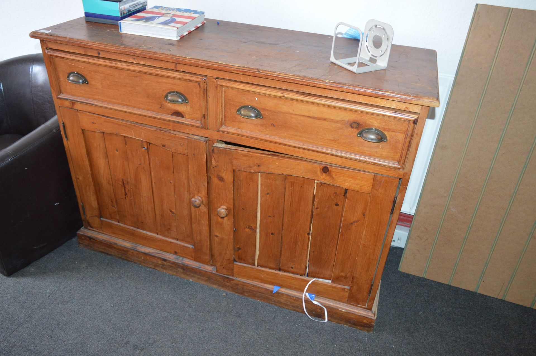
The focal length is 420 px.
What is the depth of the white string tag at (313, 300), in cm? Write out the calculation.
Opposite edges: (312, 278), (316, 321)
Real size ≈ 16.2 cm
Apparent size = √((316 - 312)² + (321 - 278)²) = 43 px
Depth = focal length × real size / apparent size = 420 × 16.2 / 43 = 158.2 cm
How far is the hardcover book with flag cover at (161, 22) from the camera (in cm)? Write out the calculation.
Opposite edges: (125, 18), (199, 26)
Real size ≈ 25.2 cm
Apparent size = √((199 - 125)² + (26 - 18)²) = 74 px
Depth = focal length × real size / apparent size = 420 × 25.2 / 74 = 143.0 cm
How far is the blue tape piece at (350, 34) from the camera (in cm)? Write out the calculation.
Opposite edges: (341, 34), (360, 38)
Real size ≈ 7.0 cm
Apparent size = √((360 - 341)² + (38 - 34)²) = 19 px
Depth = focal length × real size / apparent size = 420 × 7.0 / 19 = 154.7 cm
